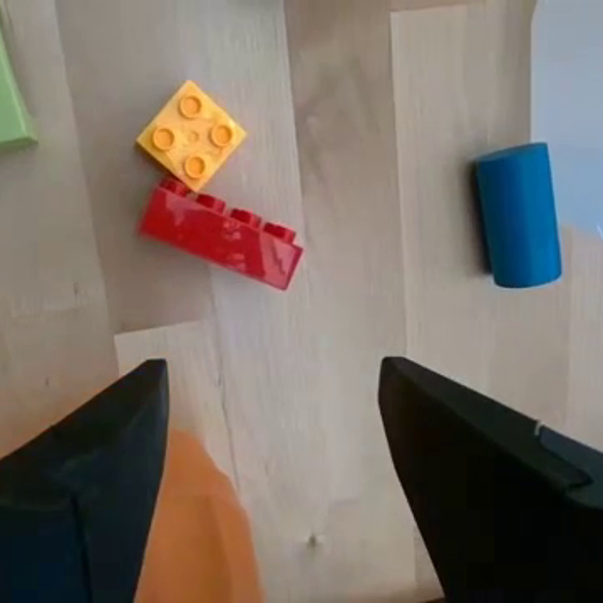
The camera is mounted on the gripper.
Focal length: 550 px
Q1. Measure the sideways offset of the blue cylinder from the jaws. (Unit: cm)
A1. right 12.0

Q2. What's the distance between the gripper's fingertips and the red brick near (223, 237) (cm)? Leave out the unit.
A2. 11.5

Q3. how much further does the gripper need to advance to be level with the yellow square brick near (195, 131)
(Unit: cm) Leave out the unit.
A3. 12.8

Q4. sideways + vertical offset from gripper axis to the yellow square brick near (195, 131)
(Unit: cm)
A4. left 2.3; up 4.3

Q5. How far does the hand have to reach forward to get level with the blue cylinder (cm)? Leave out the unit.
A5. 14.5

